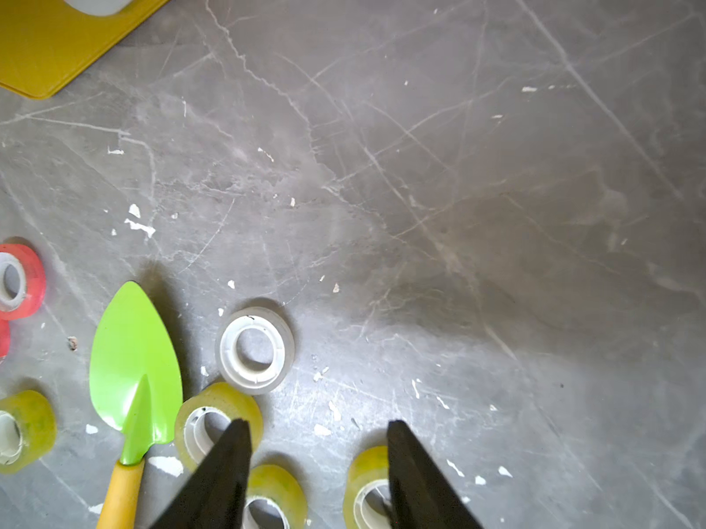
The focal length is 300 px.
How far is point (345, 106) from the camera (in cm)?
16.4
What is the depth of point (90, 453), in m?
0.215
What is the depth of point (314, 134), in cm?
16.9
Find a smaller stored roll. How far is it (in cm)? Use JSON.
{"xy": [13, 265], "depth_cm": 22.2}
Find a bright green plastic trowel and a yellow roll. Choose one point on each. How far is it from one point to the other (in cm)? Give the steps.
Bright green plastic trowel: pixel (133, 373), depth ≈ 19.9 cm
Yellow roll: pixel (16, 436), depth ≈ 21.9 cm
Gap in the image plane ≈ 11.0 cm
Depth gap = 21.9 − 19.9 = 2.0 cm
Straight-line distance = √(gap in the image plane² + depth gap²) = √(11.0² + 2.0²) = 11.2 cm
